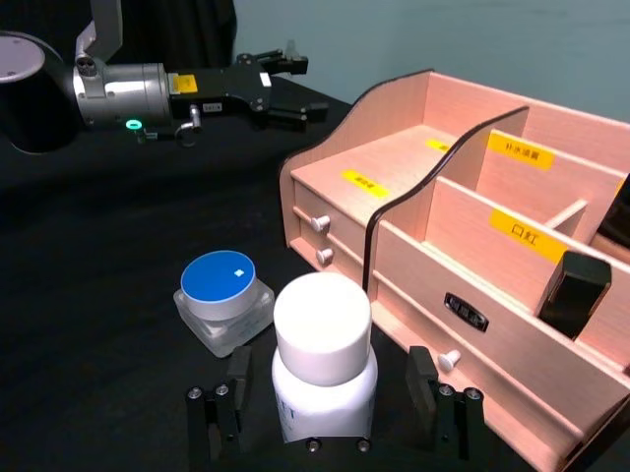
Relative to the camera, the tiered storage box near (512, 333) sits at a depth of 208 mm.
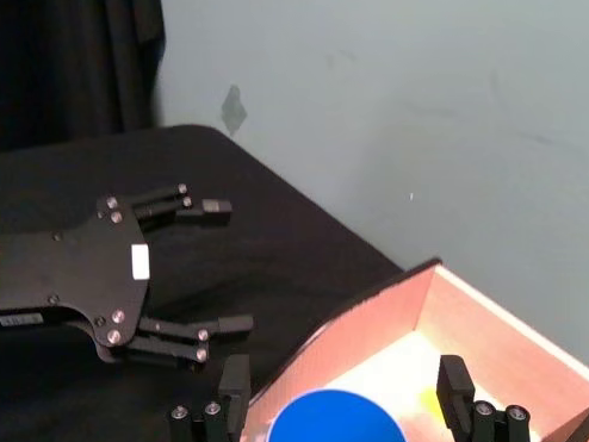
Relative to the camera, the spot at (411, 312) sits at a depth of 281 mm.
